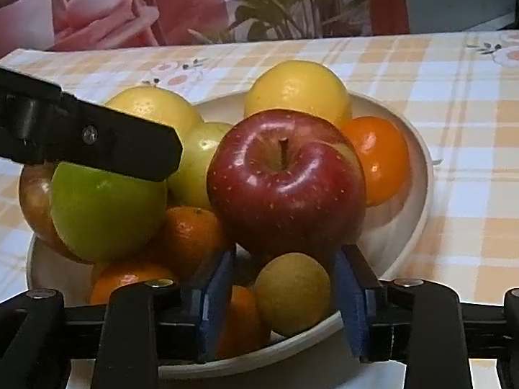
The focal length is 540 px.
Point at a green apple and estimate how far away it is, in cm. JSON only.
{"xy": [104, 215], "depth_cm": 18.0}
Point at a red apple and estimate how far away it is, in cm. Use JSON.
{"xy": [284, 176], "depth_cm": 19.1}
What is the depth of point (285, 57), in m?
0.429
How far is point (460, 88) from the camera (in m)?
0.324
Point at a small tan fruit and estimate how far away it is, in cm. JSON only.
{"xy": [292, 287], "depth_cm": 17.0}
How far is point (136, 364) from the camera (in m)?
0.069
